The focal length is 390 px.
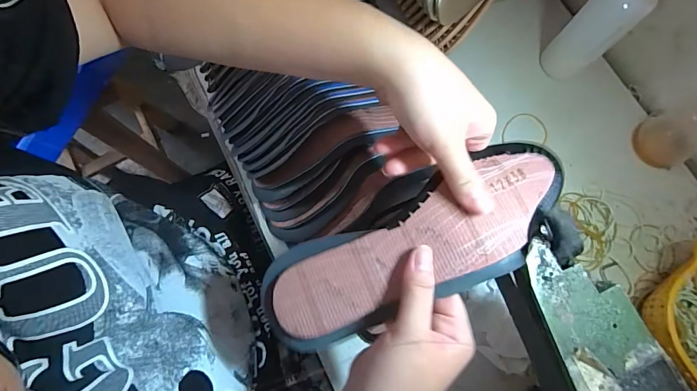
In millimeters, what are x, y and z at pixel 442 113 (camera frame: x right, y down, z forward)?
(61, -54, 256)

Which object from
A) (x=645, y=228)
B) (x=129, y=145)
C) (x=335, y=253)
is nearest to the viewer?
(x=335, y=253)

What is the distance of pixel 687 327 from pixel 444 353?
0.314 meters

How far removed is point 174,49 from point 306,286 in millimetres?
203

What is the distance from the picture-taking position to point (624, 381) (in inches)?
10.61

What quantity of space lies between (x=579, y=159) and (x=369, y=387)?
16.32 inches

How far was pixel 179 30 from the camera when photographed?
10.65 inches

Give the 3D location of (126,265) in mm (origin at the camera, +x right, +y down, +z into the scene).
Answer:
(-144, 45, 256)

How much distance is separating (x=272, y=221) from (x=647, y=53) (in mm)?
516

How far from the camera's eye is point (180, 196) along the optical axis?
0.538 meters

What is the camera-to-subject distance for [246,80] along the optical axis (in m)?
0.444

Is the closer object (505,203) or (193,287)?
(505,203)

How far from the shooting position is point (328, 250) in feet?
0.986

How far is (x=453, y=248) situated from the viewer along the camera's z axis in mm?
281

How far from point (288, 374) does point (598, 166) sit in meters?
0.464

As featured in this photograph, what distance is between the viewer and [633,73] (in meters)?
0.521

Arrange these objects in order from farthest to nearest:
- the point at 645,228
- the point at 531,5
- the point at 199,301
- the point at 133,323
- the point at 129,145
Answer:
the point at 129,145 > the point at 531,5 > the point at 645,228 > the point at 199,301 > the point at 133,323

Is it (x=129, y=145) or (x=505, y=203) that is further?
(x=129, y=145)

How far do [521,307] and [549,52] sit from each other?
366 mm

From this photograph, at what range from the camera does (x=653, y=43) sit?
0.478 m

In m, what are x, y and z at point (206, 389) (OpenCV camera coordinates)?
(-0.095, 0.130, 0.268)

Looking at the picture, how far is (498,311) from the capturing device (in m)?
0.442

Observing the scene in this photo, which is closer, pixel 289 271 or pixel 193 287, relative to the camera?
pixel 289 271
